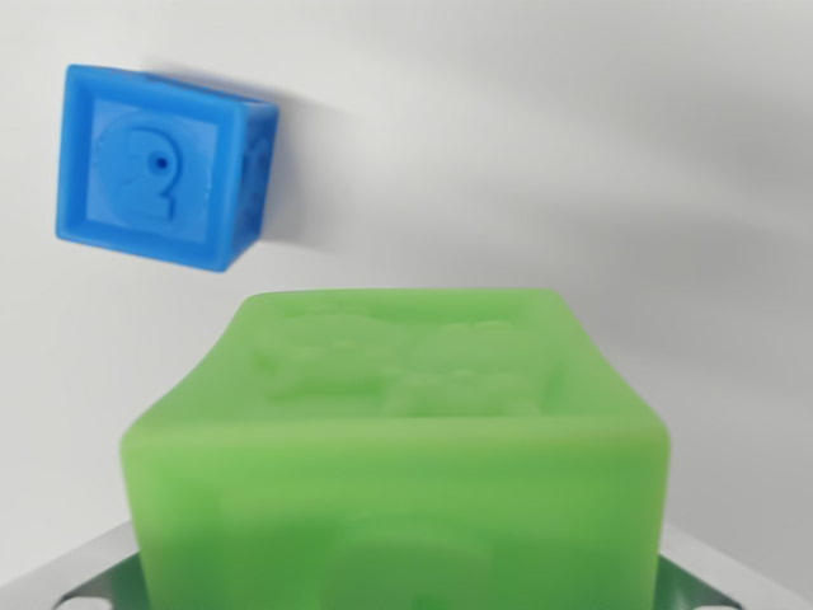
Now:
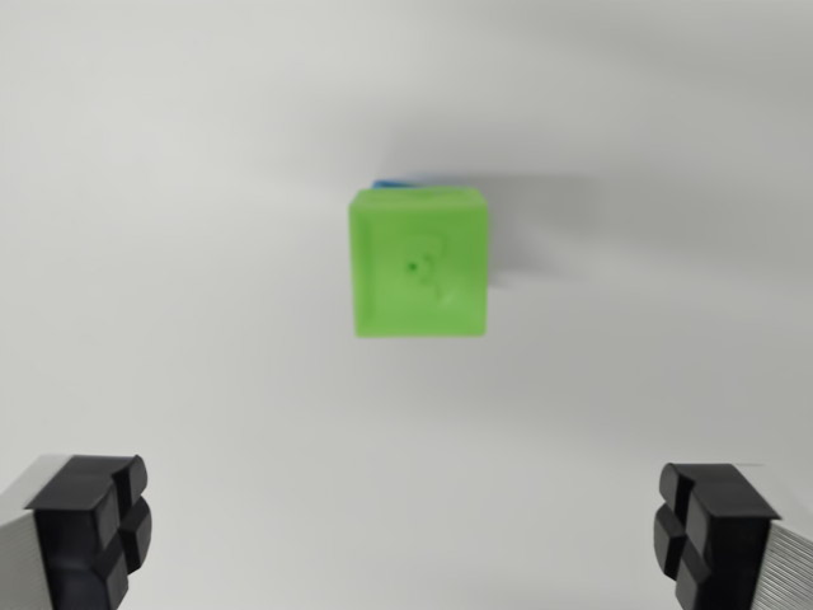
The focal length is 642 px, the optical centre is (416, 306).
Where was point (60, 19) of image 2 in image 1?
out of view
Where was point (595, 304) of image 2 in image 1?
[450, 287]
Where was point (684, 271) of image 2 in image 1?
[574, 252]
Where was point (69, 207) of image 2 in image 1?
out of view
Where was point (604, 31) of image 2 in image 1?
out of view
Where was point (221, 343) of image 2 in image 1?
out of view
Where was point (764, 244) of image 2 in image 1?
[687, 224]
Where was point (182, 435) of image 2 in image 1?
out of view
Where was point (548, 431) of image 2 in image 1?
hidden
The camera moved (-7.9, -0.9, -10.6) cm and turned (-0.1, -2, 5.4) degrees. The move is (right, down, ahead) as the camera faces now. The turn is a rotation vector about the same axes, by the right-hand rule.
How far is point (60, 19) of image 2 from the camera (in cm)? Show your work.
In image 1: out of view, so can't triangulate
Depth ≈ 32.7 cm
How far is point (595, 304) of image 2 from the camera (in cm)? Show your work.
In image 1: (450, 287)
Lens distortion: small
With the camera's turn undone = (450, 287) rotated by (0.1, 2, -5.4) degrees = (470, 282)
Shift in x = 470 - 595 = -125 px
Pixels from centre = 470 - 416 = 54 px
Depth = (focal length × move right - pixels from centre × move ahead) / shift = (642 × (-7.9) - 54 × (-10.6)) / (-125) = (-5071.8 - (-572.4)) / (-125) = -4499.4 / (-125) = 36.0 cm
